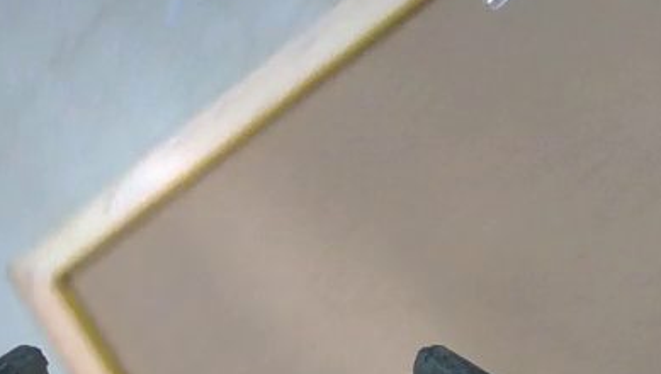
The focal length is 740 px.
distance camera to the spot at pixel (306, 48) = 28 cm
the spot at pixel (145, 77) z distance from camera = 29 cm
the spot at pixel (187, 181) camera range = 28 cm
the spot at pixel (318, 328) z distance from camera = 27 cm
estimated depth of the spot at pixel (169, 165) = 28 cm
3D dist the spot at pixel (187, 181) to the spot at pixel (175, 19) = 6 cm
